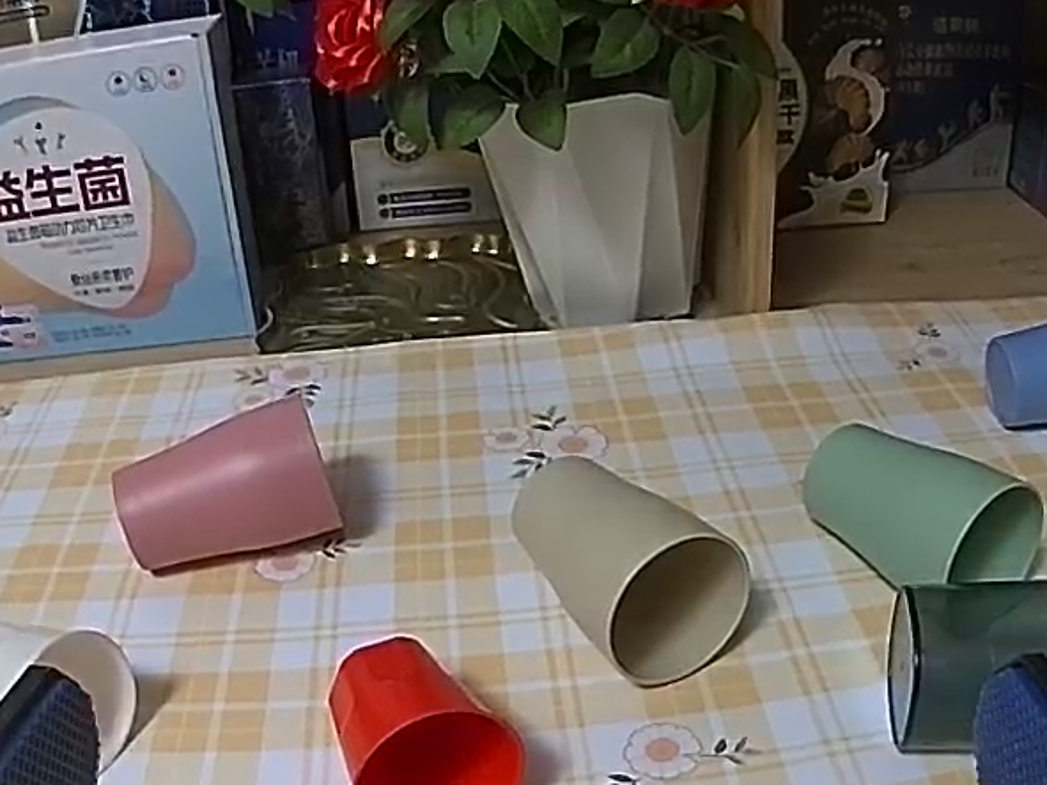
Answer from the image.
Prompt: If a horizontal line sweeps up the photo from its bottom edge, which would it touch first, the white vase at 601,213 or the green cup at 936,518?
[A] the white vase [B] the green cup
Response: B

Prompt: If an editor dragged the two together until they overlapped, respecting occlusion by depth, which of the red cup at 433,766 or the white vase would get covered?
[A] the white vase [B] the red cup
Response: A

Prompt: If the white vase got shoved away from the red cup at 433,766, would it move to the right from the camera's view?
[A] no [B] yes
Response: B

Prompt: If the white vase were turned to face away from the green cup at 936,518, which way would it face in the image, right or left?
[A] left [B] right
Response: A

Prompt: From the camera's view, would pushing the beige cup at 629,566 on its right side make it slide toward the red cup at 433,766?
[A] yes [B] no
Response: A

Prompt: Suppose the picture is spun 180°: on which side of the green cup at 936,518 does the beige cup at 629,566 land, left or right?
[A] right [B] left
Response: A

